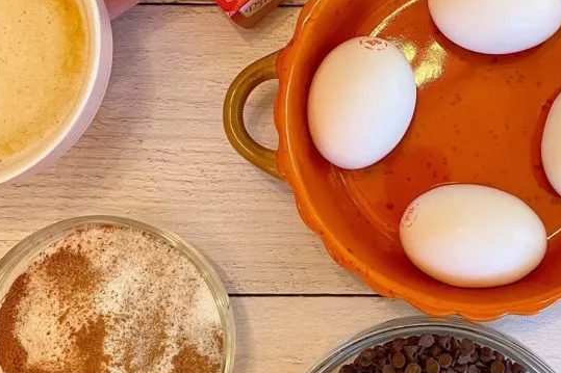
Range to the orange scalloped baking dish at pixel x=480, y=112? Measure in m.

0.517 metres

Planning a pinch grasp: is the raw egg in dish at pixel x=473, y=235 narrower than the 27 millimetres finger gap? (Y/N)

N

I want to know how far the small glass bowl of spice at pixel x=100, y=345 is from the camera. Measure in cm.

49.9 centimetres

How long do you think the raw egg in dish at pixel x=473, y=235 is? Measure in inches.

2.3 inches

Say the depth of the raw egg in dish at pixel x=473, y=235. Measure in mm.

473 millimetres

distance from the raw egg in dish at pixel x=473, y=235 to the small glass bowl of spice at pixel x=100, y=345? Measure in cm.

16.0 centimetres

